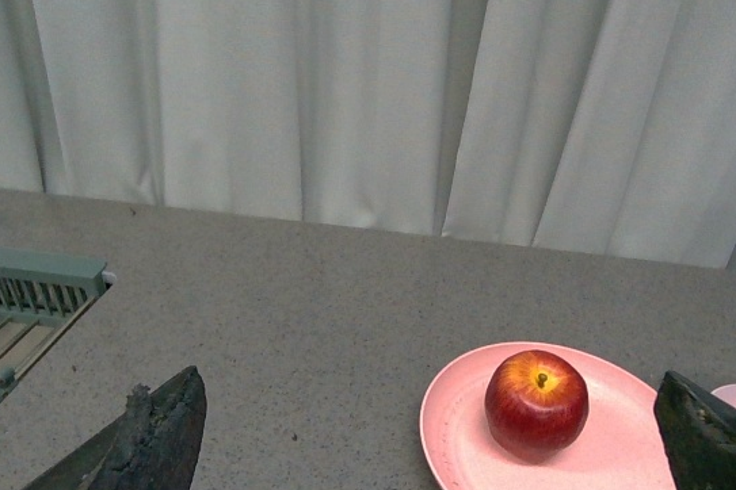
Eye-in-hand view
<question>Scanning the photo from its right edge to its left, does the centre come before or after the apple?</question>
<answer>after</answer>
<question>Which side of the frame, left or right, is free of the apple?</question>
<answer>left</answer>
